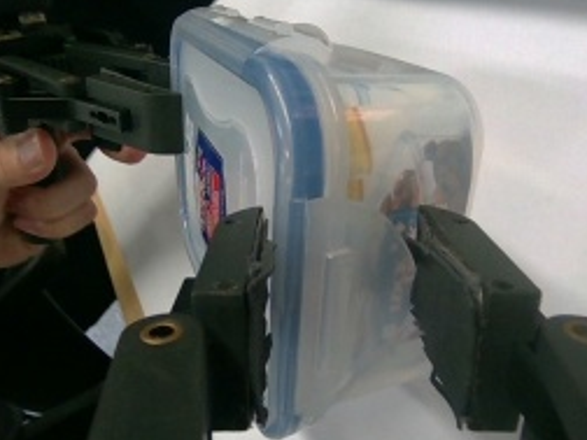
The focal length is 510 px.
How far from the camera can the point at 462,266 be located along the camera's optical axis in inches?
3.17

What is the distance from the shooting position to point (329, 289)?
9.6 centimetres

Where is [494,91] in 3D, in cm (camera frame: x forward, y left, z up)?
(19.4, -7.8, 4.9)

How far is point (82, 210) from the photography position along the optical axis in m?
0.279

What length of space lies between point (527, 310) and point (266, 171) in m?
0.062

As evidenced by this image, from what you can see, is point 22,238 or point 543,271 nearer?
point 543,271

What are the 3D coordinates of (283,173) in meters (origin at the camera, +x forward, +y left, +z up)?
(0.090, 0.002, 0.008)

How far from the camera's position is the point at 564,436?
0.064m

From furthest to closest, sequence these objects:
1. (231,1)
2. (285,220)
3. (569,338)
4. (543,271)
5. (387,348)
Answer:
(231,1) > (543,271) > (387,348) > (285,220) > (569,338)

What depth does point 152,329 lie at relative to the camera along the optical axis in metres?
0.071

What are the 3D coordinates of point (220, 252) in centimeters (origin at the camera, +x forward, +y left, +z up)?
(8.6, 1.2, -0.6)

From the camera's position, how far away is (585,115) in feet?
0.538

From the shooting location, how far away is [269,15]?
358 mm

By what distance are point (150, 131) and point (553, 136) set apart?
139mm

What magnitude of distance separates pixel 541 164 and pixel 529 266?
37 millimetres

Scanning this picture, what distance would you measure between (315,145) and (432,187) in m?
0.034

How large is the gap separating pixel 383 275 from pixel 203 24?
10.9 cm

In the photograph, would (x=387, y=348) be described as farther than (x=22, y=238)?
No

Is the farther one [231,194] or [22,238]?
[22,238]

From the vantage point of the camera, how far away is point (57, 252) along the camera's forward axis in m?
0.390

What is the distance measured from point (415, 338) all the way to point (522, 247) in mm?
57

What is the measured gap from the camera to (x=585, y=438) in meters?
0.055

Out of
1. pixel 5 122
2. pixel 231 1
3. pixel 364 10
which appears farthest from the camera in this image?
pixel 231 1
